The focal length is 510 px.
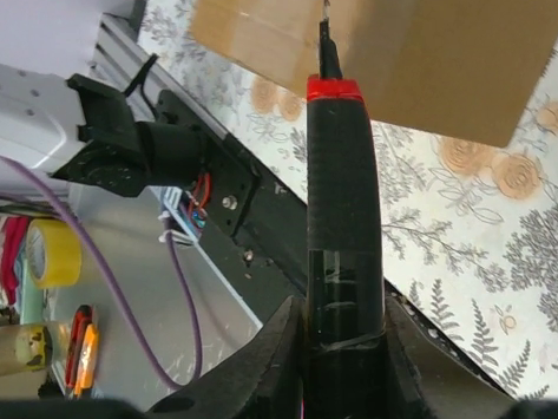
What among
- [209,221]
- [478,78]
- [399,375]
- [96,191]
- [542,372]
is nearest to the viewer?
[399,375]

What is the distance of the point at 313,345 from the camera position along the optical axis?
109 mm

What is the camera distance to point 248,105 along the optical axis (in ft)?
1.64

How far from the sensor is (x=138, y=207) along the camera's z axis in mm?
668

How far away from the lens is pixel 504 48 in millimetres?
254

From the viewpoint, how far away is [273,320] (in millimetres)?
119

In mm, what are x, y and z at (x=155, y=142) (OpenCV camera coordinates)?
(-114, -62, 500)

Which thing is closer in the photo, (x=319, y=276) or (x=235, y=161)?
(x=319, y=276)

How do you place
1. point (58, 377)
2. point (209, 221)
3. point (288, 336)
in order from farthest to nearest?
point (58, 377) → point (209, 221) → point (288, 336)

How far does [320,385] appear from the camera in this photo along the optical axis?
0.344 ft

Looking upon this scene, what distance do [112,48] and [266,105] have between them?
33.9 cm

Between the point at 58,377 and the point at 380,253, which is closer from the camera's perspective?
the point at 380,253

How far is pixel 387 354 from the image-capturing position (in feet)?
0.35

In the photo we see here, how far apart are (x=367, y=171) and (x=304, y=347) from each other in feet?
0.14

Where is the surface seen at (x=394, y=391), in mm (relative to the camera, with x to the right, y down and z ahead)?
(21, 34, 91)

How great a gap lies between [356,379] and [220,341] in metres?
0.45

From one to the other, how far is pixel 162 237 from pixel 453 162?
379mm

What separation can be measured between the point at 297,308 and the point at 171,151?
0.40 meters

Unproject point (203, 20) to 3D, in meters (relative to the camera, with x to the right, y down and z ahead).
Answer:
(-0.036, -0.093, 0.264)

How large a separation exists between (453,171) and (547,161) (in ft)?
0.21

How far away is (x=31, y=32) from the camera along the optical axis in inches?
28.03

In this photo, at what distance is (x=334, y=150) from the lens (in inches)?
4.56

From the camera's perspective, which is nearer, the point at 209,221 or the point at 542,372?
the point at 542,372
